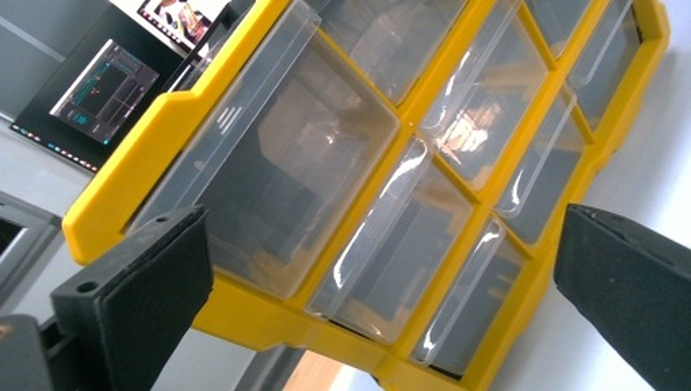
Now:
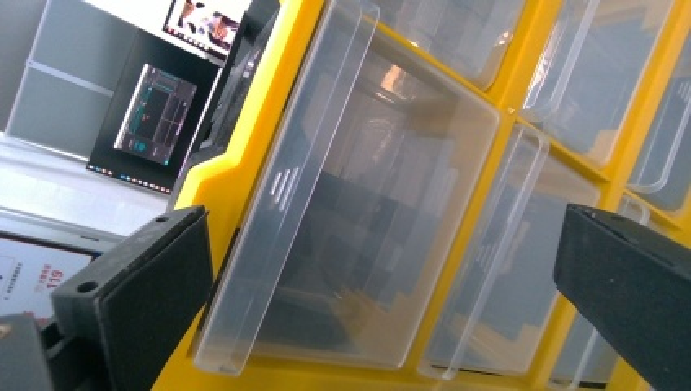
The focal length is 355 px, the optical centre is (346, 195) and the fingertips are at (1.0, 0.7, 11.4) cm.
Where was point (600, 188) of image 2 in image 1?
[474, 207]
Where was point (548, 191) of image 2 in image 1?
[437, 203]
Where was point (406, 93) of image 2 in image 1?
[343, 102]
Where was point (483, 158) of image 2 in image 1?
[383, 154]
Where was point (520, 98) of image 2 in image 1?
[419, 118]
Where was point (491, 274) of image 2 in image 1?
[370, 260]
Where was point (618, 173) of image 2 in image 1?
[488, 198]
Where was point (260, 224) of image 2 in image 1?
[204, 141]
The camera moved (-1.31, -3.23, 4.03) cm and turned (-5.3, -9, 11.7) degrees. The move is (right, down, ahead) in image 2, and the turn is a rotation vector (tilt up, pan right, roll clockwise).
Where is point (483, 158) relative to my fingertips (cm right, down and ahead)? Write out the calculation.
In image 1: (383, 154)
Lens distortion: small
Without the rotation = (383, 154) rotated by (5.3, 9, -11.7) degrees = (428, 106)
Shift in x = 428 - 483 = -55 px
Pixels from centre = 428 - 346 = 82 px
Depth = (focal length * move right - pixels from centre * move ahead) / shift = (355 * (-1.31) - 82 * 4.03) / (-55) = (-465.05 - 330.46) / (-55) = -795.51 / (-55) = 14.5 cm
Right of the camera = (x - centre x) * depth / focal length = (483 - 346) * 14.5 / 355 = 5.6 cm
Down from the camera = (y - centre y) * depth / focal length = (158 - 195) * 14.5 / 355 = -1.5 cm
Offset = (right, down, depth) - fingertips = (5.6, -1.5, 14.5) - (1.0, 0.7, 11.4) = (4.6, -2.2, 3.1) cm
Would the fingertips close on that exact spot? no
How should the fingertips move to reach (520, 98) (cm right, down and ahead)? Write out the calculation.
In image 1: (419, 118)
Lens distortion: small
Without the rotation = (419, 118) rotated by (5.3, 9, -11.7) degrees = (460, 59)
Shift in x = 460 - 520 = -60 px
Pixels from centre = 460 - 346 = 114 px
Depth = (focal length * move right - pixels from centre * move ahead) / shift = (355 * (-1.31) - 114 * 4.03) / (-60) = (-465.05 - 459.42) / (-60) = -924.47 / (-60) = 15.4 cm
Right of the camera = (x - centre x) * depth / focal length = (520 - 346) * 15.4 / 355 = 7.5 cm
Down from the camera = (y - centre y) * depth / focal length = (98 - 195) * 15.4 / 355 = -4.2 cm
Offset = (right, down, depth) - fingertips = (7.5, -4.2, 15.4) - (1.0, 0.7, 11.4) = (6.5, -4.9, 4.0) cm
Would the fingertips close on that exact spot? no
